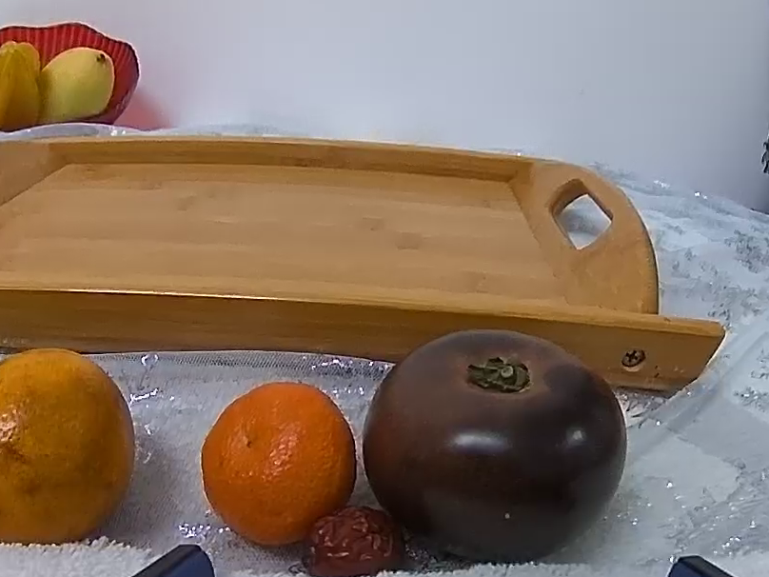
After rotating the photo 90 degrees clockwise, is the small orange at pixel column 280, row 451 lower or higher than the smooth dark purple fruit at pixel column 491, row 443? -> higher
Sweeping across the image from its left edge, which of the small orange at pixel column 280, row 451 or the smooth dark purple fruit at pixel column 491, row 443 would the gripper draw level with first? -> the small orange
